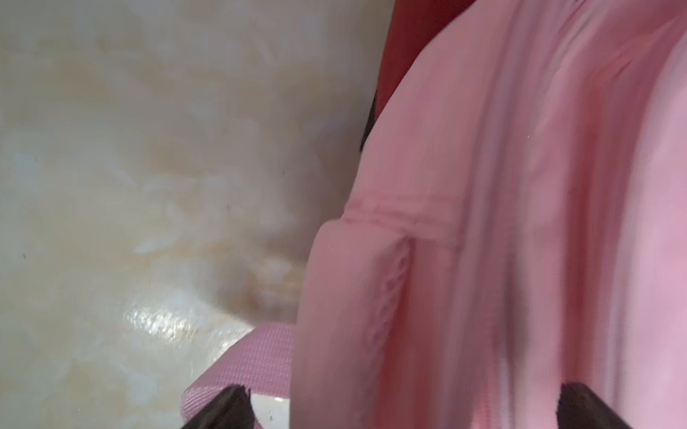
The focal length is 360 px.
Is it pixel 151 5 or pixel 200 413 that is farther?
pixel 151 5

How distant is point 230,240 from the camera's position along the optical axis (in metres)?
0.19

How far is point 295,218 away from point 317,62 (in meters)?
0.07

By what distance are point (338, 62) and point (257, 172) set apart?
6.7cm

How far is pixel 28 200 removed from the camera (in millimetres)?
179

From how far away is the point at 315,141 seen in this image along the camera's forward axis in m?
0.19

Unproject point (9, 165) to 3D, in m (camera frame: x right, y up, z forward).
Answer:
(-0.140, 0.020, 0.177)

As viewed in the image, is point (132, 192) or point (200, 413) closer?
point (200, 413)

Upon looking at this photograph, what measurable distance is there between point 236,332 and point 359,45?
15.2cm

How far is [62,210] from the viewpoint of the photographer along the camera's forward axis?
180 mm

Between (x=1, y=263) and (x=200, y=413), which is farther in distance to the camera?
(x=1, y=263)

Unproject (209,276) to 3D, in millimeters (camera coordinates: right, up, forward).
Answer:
(-64, -28, 190)

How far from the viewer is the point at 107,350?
7.41 inches

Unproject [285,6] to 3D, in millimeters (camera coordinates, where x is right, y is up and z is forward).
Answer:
(-27, 96, 181)

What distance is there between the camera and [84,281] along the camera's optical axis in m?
0.18

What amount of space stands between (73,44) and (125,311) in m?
0.11

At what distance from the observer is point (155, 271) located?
0.19 meters

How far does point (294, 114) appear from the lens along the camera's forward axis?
0.19 m

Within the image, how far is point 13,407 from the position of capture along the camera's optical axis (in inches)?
7.33

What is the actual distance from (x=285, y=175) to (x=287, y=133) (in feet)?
0.07

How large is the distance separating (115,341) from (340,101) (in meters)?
0.15
